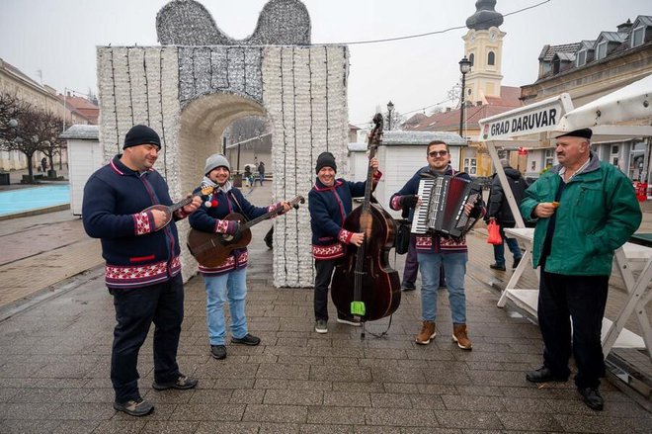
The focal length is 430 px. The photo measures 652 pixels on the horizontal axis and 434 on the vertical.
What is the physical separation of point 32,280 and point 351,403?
5.75 meters

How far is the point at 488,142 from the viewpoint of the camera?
497 centimetres

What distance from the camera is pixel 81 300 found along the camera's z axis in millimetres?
5500

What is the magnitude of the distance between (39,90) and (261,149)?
2688 centimetres

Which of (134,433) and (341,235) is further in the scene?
(341,235)

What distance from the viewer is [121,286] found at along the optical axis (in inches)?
112

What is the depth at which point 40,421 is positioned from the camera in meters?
2.84

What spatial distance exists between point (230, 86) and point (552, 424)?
4989mm

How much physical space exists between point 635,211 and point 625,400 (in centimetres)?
141

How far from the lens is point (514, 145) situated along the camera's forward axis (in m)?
5.34

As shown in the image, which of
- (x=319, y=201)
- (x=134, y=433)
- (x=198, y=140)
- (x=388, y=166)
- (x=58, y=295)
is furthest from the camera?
(x=388, y=166)

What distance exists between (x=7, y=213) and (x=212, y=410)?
595 inches

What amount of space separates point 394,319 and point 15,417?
3.45 m

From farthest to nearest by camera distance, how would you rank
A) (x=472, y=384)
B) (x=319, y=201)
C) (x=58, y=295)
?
(x=58, y=295)
(x=319, y=201)
(x=472, y=384)

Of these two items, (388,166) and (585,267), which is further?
(388,166)

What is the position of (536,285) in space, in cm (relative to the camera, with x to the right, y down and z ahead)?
(309, 100, 627)

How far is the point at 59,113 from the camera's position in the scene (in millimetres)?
56281

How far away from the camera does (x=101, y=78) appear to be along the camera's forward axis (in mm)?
5559

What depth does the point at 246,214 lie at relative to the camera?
4133 millimetres

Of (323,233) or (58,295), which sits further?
(58,295)

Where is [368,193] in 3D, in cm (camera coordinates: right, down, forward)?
(39, -21, 387)

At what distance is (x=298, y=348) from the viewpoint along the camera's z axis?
402cm

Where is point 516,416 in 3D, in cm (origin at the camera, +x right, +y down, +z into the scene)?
(130, 137, 294)
